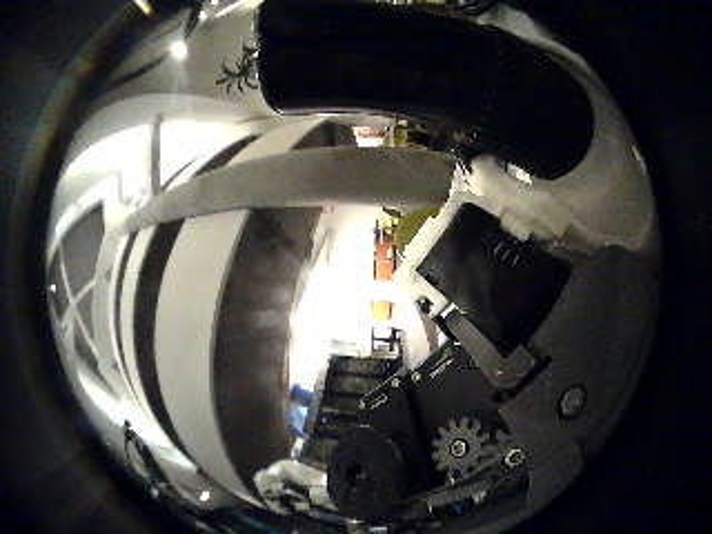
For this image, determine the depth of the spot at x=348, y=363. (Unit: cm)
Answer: About 376.7 cm.
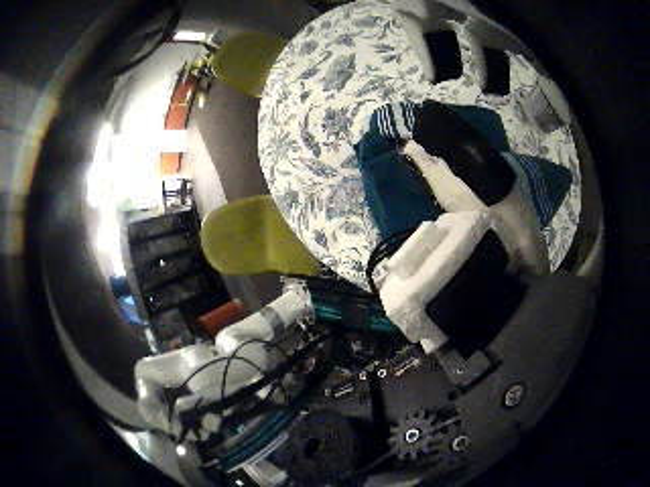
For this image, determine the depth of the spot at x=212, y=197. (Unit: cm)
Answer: About 249.3 cm.
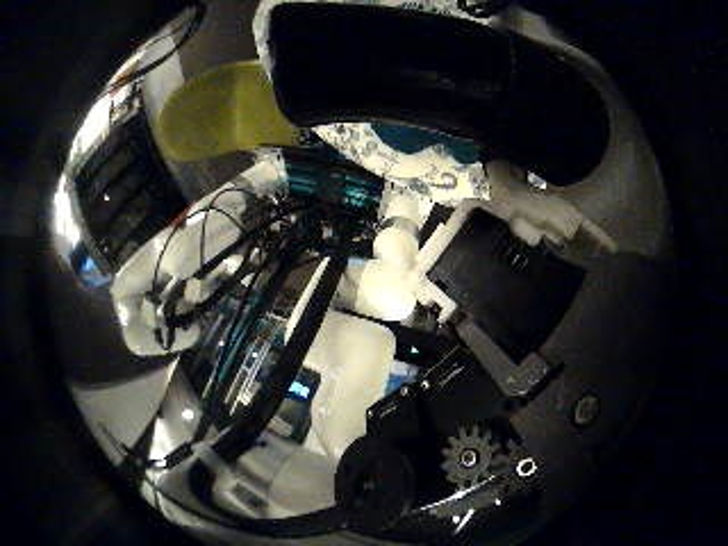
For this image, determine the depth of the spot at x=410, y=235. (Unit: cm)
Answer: About 33.5 cm.
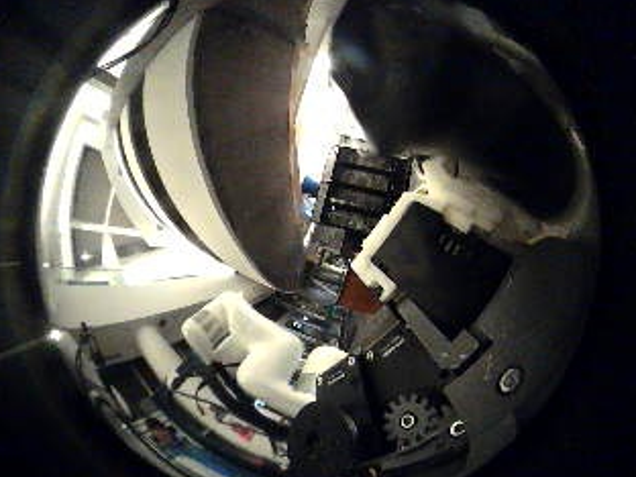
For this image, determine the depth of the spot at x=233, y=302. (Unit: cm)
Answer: About 31.7 cm.
